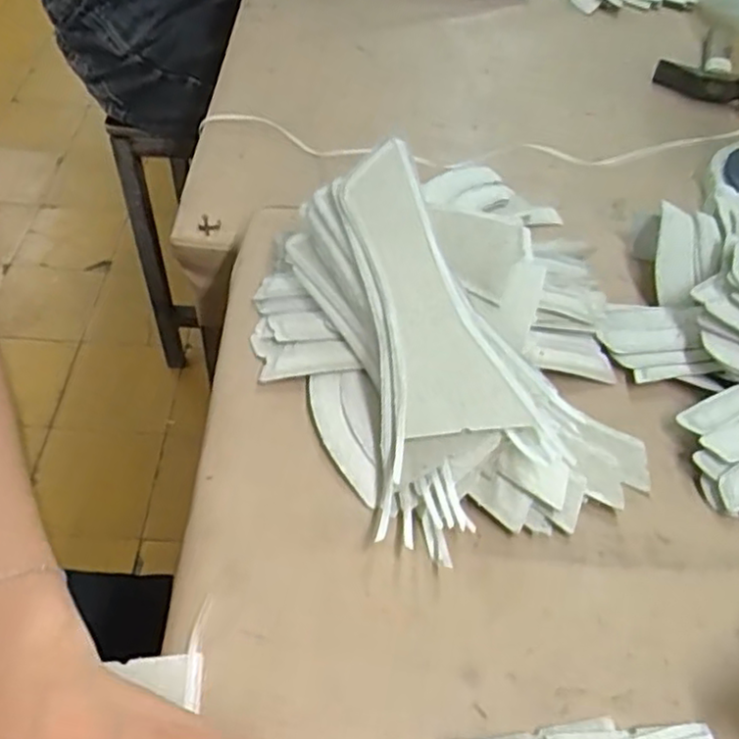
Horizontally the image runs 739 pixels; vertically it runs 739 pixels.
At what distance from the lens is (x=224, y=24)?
0.89m

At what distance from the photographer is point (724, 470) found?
1.139 feet

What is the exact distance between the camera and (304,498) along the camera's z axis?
33.6 centimetres

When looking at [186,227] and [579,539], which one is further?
[186,227]

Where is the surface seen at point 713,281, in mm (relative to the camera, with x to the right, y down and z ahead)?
(195, -50, 402)

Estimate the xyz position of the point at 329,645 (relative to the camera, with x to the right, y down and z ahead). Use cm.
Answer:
(-1.7, 11.6, 29.7)

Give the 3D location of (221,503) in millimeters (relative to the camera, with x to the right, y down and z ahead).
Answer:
(-69, 63, 333)

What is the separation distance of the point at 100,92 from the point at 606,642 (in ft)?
2.94

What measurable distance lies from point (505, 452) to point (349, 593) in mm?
99

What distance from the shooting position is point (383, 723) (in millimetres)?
278

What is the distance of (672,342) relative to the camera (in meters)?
0.40

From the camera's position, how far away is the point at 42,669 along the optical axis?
0.749ft

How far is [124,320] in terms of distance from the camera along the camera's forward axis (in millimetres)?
1427

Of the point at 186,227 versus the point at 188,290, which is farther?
the point at 188,290

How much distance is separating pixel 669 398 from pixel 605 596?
4.85 inches

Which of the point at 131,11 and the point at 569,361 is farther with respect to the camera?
the point at 131,11

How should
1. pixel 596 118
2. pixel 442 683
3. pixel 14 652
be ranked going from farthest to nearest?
pixel 596 118 → pixel 442 683 → pixel 14 652

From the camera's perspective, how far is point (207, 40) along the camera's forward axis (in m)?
0.88

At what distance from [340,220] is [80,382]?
1.11 meters

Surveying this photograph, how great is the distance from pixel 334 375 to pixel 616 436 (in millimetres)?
151

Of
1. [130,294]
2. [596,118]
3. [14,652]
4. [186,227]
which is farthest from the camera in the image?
[130,294]

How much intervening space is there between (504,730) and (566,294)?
0.770ft

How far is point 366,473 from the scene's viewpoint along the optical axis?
34.0cm
